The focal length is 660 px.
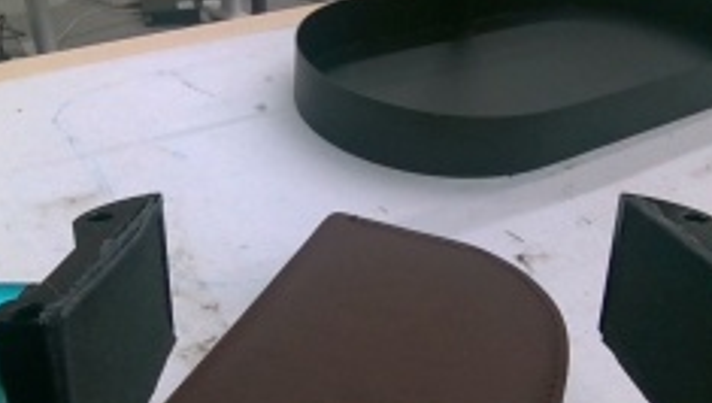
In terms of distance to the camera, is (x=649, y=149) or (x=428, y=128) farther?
(x=649, y=149)

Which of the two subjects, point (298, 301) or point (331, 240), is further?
point (331, 240)

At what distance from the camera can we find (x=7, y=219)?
0.250m

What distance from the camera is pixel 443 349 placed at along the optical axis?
0.557 ft

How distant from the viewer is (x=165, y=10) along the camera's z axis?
7.062 ft

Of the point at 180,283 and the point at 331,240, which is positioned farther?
the point at 180,283

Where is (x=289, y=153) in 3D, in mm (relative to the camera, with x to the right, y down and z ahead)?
(-31, -22, 302)

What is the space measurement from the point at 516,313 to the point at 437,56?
0.246m

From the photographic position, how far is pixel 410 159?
0.951 feet

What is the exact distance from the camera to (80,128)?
0.310 m

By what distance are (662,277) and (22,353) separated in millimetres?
83

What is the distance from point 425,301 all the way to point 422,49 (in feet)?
0.821

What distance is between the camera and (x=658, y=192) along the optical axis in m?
0.293

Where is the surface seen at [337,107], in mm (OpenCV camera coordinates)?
(-8, -42, 296)

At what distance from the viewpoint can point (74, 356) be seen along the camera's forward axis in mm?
74

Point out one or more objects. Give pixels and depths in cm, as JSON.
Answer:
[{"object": "brown zip pouch", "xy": [371, 398], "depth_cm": 15.6}]

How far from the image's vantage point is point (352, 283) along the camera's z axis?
188mm
